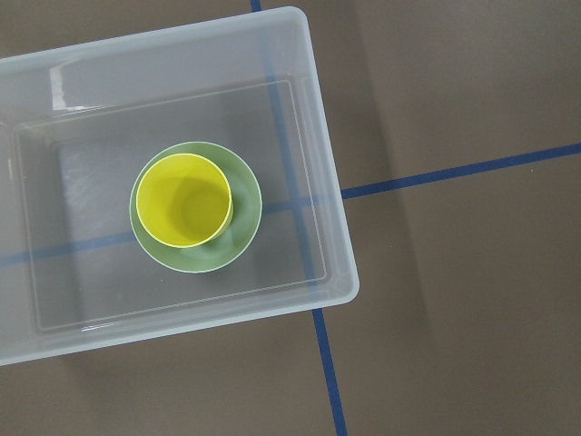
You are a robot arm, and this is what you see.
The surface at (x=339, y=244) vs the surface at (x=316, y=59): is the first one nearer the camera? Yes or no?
yes
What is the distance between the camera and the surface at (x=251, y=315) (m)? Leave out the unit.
0.316
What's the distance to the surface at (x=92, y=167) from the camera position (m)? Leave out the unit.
0.428
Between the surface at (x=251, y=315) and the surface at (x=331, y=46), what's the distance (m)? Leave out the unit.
0.289
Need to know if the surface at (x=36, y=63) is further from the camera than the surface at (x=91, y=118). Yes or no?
no
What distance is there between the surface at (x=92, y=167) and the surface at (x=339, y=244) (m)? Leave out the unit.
0.265
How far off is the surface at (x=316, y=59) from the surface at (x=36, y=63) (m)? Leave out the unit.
0.256
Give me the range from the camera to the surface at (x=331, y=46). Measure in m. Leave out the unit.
0.439
